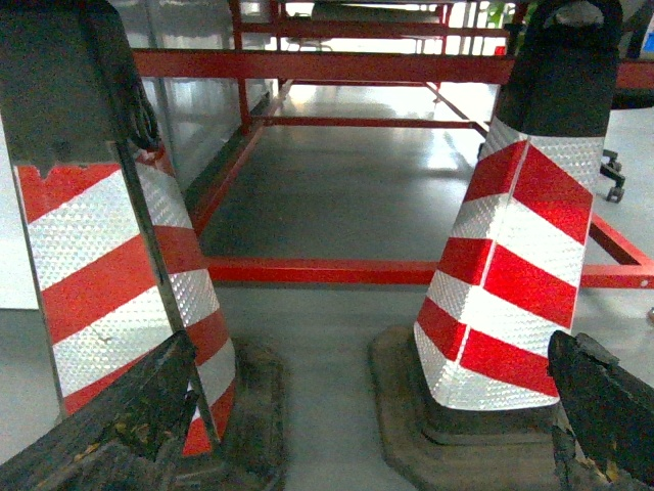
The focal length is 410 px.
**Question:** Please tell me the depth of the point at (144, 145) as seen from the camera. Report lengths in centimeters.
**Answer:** ~42.6 cm.

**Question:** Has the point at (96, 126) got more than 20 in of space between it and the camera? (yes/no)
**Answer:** No.

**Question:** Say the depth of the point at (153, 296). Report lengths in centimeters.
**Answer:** ~44.2 cm.

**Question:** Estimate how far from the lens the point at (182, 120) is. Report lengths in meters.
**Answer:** ~1.285 m.

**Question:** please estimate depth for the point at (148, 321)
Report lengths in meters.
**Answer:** ~0.451 m.

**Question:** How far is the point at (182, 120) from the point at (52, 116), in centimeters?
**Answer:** ~99.0 cm.

